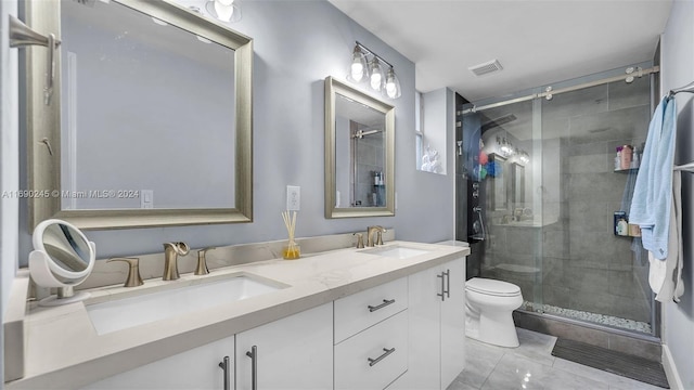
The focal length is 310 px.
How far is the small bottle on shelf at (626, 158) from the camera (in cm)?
267.6
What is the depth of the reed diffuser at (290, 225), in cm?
150.6
